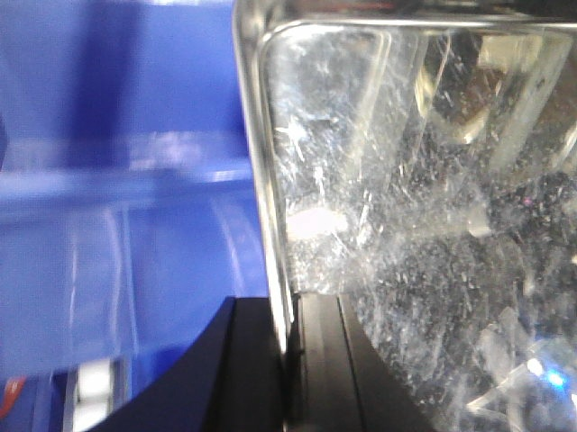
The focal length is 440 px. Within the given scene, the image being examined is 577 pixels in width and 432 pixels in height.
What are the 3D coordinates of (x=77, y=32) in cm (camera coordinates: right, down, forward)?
(-20.4, -16.8, 45.7)

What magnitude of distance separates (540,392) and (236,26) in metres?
0.203

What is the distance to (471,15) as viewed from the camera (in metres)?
0.222

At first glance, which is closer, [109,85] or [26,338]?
[26,338]

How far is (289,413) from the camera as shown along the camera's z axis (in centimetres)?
8.0

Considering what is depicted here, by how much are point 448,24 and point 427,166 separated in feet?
0.239

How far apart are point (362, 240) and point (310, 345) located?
96 mm

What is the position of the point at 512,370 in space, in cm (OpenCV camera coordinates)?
(9.5, 7.1, 18.3)

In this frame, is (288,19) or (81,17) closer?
(288,19)

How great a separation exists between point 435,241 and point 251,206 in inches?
6.41

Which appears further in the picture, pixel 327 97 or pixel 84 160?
pixel 84 160

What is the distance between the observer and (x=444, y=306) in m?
0.182

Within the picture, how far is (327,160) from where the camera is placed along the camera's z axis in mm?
189

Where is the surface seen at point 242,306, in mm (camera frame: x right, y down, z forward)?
(-8, 26, 106)

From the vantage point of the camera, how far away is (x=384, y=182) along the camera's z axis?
0.648 feet

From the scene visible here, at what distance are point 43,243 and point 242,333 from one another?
214mm

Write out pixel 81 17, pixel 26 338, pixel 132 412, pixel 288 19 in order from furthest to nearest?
pixel 81 17, pixel 26 338, pixel 288 19, pixel 132 412

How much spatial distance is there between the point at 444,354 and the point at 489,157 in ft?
0.327

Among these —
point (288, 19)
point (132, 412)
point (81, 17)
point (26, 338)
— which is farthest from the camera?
point (81, 17)

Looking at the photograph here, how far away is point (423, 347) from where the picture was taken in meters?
0.174

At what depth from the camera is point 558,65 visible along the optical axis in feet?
0.795

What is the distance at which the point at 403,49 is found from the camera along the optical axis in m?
0.216

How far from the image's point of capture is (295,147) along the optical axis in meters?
0.187
